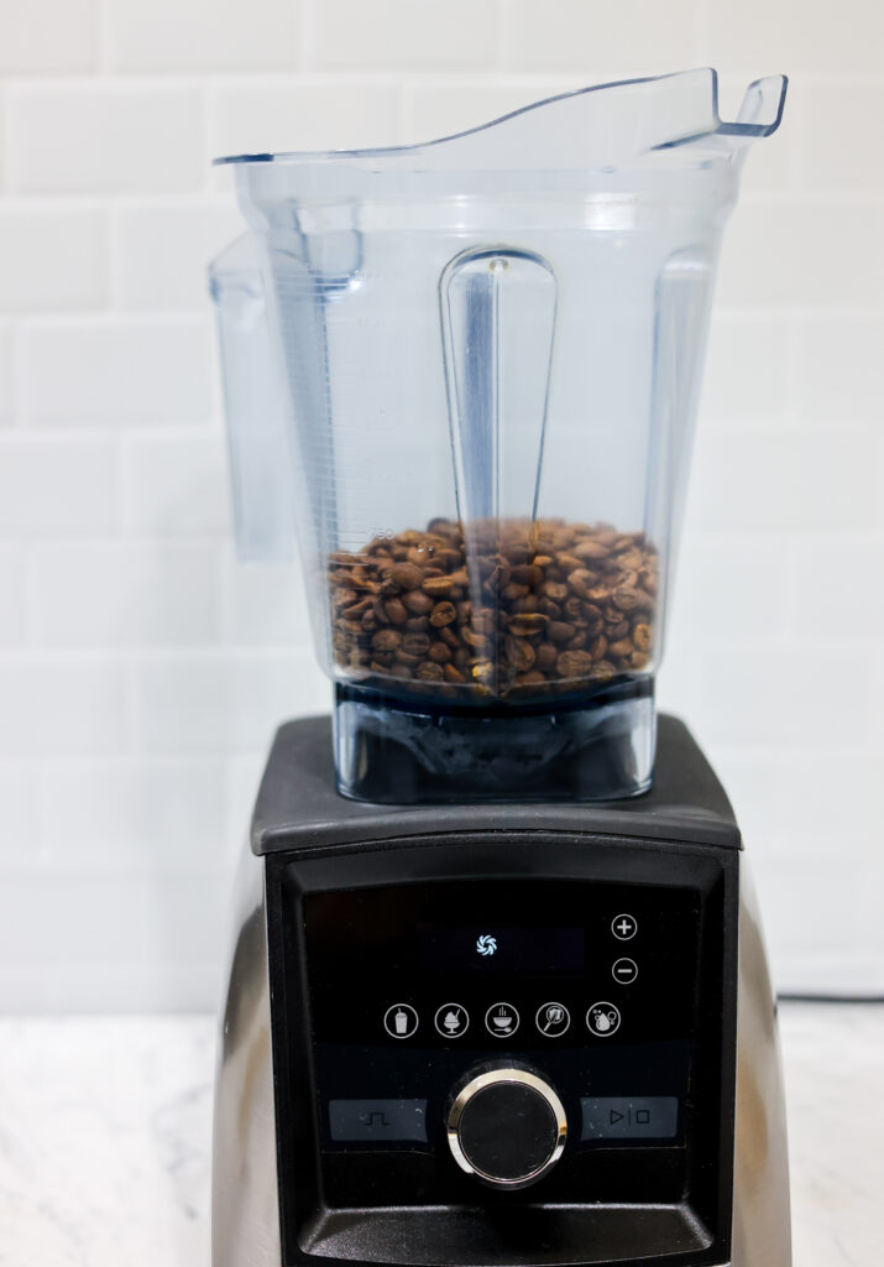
Any idea how wide the black control panel seen at x=498, y=1009 is? Round it. 0.13 m
the plastic blender container seen at x=485, y=425 how wide
Round it. 0.16 m
Can you estimate how long the digital display screen seen at x=502, y=949 is? Round it. 0.06 m
How much jaw opening does the control dial seen at x=507, y=1126 require? Round it. 0.04 m
What is the longest measurement of the plastic blender container seen at x=485, y=425? Round it. 0.24 m
